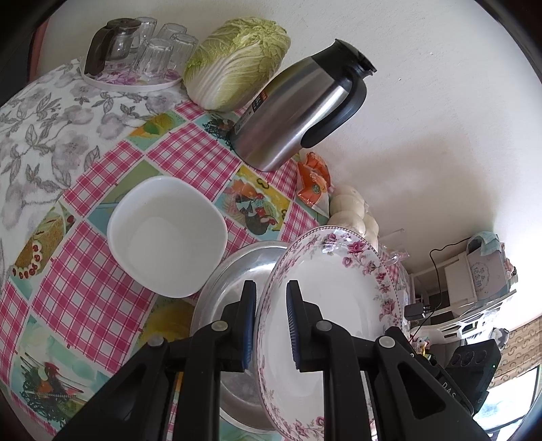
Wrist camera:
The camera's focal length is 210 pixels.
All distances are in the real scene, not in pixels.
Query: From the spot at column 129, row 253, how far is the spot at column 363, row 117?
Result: About 0.525 m
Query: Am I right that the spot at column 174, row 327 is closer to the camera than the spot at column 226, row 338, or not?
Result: No
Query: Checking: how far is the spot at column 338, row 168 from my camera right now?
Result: About 0.539 m
